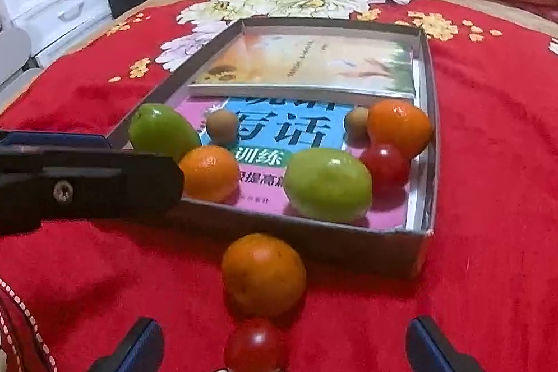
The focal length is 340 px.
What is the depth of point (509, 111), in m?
0.243
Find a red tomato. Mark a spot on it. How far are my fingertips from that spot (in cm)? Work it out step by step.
Where the fingertips would meet: at (290, 321), depth ≈ 12.9 cm
Red tomato: at (253, 349), depth ≈ 14.7 cm
Ahead = object depth - fingertip depth = 14.7 - 12.9 = 1.8 cm
Right of the fingertips ≈ -1.7 cm
Down from the fingertips ≈ 1.9 cm
Distance = √(ahead² + right² + down²) = √(1.8² + (-1.7)² + 1.9²) = 3.1 cm
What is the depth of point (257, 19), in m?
0.372
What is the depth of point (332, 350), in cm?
15.4
